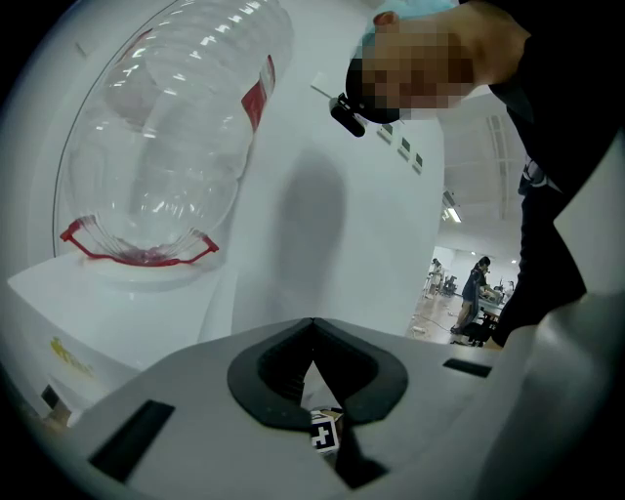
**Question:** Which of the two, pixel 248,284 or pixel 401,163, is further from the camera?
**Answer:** Pixel 401,163.

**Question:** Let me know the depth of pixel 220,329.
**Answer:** Roughly 11.9 cm.

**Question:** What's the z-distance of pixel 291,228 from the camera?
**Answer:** Roughly 36.9 cm.

